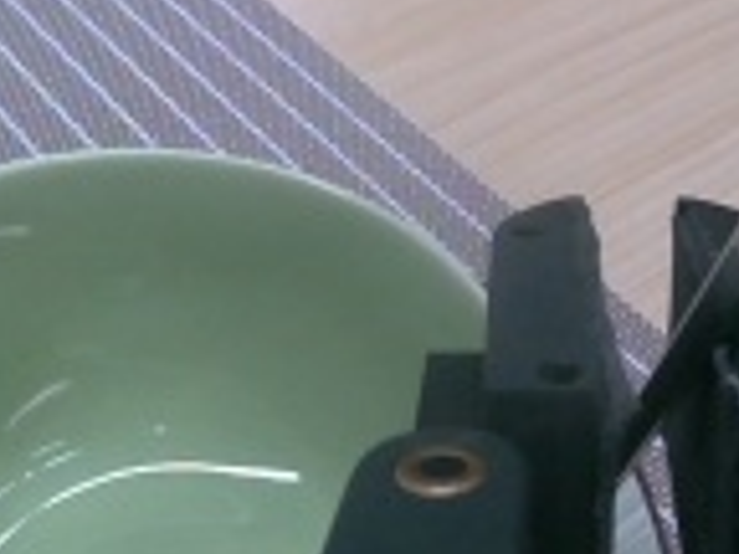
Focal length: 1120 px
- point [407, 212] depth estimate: 29.3 centimetres
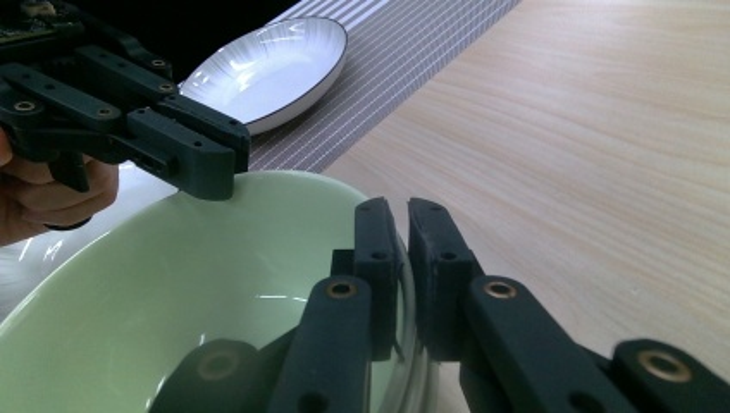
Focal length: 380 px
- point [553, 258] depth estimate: 19.0 centimetres
